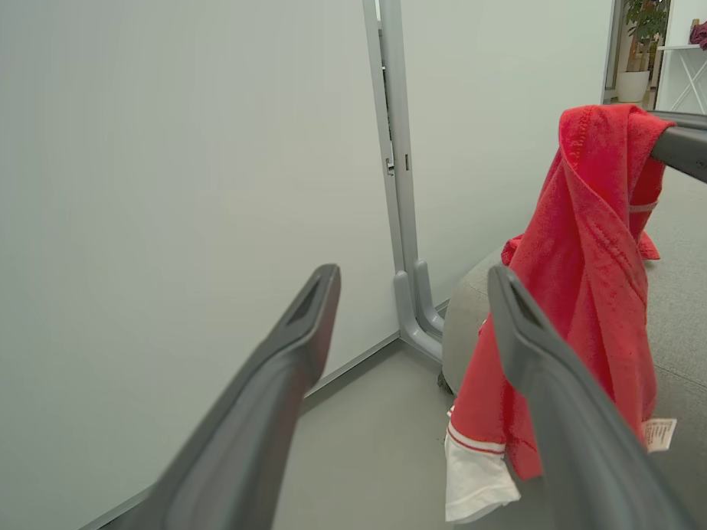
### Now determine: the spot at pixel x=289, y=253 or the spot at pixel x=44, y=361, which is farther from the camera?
The spot at pixel x=289, y=253 is deeper.

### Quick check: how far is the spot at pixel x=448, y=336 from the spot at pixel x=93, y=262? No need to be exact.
It's about 544 millimeters.

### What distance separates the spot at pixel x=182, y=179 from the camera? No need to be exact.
About 559 millimeters from the camera.

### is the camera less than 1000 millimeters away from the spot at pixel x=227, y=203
yes

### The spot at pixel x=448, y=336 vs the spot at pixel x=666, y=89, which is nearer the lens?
The spot at pixel x=448, y=336 is nearer the lens.

